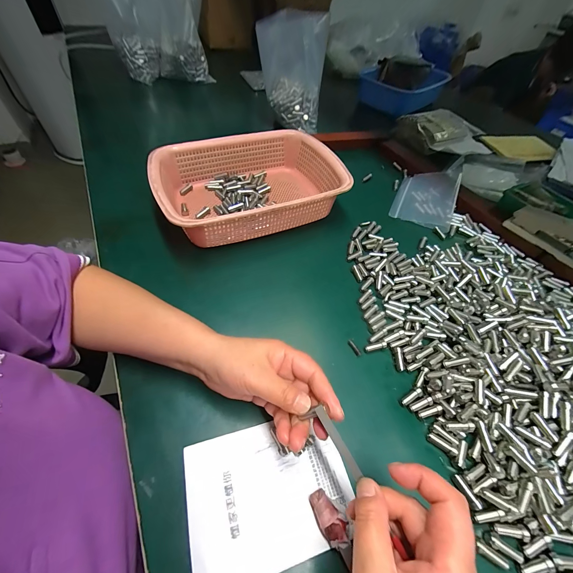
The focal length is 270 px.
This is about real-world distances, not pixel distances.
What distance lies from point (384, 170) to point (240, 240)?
392 mm

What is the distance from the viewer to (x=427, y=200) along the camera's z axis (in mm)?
528

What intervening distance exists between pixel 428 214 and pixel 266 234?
31.4 cm

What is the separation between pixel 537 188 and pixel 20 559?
76.7 cm

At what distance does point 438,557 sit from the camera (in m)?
0.150

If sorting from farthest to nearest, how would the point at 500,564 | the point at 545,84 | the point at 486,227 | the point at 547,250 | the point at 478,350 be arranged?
the point at 545,84 > the point at 486,227 > the point at 547,250 > the point at 478,350 > the point at 500,564

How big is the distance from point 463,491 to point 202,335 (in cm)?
27.8

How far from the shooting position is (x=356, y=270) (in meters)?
0.402

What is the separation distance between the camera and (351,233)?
458 millimetres

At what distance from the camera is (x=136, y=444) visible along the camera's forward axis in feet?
0.830

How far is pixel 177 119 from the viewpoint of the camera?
4.104 feet

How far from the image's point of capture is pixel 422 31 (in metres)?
1.860

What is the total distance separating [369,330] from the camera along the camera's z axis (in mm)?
346

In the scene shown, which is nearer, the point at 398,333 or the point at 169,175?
the point at 398,333

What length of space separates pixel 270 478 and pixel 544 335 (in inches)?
13.82

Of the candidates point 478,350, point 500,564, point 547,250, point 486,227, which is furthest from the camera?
point 486,227

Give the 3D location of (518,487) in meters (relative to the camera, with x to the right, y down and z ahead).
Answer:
(0.206, 0.178, 0.238)

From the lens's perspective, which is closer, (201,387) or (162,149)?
(201,387)

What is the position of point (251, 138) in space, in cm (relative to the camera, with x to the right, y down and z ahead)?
(-6.8, -28.6, 51.8)

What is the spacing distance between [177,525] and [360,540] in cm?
15.1

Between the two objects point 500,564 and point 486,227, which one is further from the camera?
point 486,227

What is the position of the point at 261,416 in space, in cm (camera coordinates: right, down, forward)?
(-2.6, 13.4, 27.7)

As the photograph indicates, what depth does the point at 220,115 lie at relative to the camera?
1.170 meters
